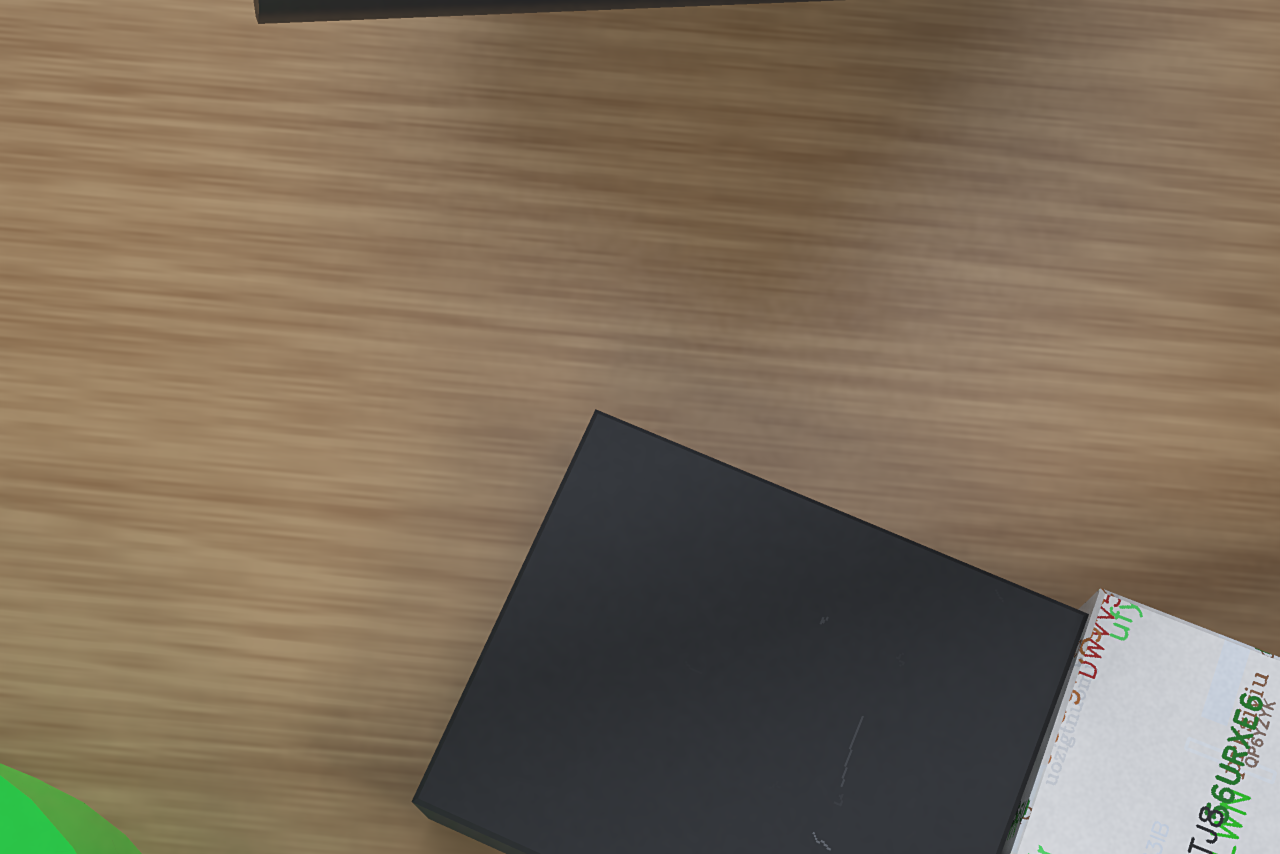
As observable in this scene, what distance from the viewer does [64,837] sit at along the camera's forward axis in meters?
0.250

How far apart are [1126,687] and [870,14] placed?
0.137 meters

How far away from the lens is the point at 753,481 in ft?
0.946

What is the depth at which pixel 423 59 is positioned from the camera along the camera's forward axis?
34.0 cm

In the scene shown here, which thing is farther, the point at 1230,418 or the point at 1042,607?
the point at 1230,418

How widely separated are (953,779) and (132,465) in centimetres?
14.7

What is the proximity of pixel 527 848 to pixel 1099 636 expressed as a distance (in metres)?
0.091

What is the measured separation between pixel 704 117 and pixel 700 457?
0.077 m

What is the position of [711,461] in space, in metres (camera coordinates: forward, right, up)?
(0.289, 0.011, -0.005)

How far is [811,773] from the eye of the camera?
274 mm

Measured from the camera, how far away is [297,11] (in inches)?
7.56

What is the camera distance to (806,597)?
28.3cm

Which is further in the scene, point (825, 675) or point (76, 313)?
point (76, 313)

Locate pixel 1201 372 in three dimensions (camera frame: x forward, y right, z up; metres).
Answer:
(0.321, 0.098, 0.009)

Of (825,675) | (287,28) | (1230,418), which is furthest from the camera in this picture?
(287,28)

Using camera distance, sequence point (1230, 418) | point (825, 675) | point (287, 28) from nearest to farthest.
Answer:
point (825, 675)
point (1230, 418)
point (287, 28)

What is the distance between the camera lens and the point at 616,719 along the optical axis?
0.277m

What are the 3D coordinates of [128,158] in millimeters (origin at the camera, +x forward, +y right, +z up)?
(334, -92, 49)

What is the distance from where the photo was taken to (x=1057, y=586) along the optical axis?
309 mm

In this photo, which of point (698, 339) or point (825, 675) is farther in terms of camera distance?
point (698, 339)

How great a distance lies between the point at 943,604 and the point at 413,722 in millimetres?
88

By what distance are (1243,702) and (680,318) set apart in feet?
0.372

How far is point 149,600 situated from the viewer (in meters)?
0.309
